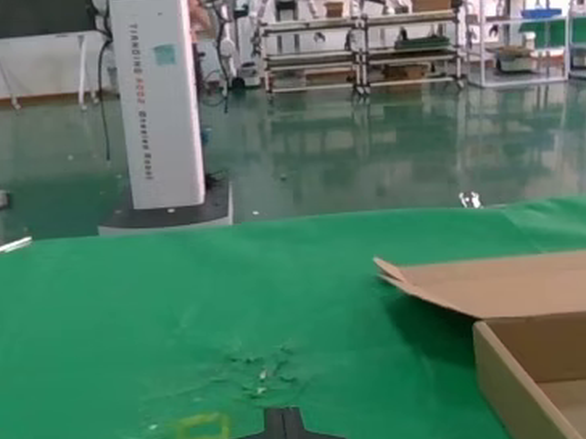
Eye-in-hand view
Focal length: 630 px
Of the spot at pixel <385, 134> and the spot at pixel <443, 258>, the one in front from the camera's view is the spot at pixel <443, 258>.
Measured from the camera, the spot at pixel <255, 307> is 0.65 m away.
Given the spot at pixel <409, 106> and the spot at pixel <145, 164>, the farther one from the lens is the spot at pixel <409, 106>.
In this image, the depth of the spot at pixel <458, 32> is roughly 5.92 m.
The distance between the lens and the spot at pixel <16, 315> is 0.65 m.
